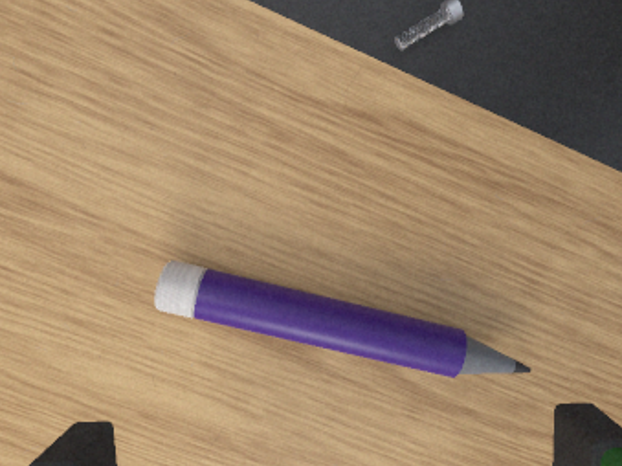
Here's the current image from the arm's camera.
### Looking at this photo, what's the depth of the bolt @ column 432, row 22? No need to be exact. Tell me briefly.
16 cm or so.

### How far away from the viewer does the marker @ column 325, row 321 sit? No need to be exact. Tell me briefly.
16 cm from the camera.

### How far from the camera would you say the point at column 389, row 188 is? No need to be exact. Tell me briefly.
I'd say 17 cm.

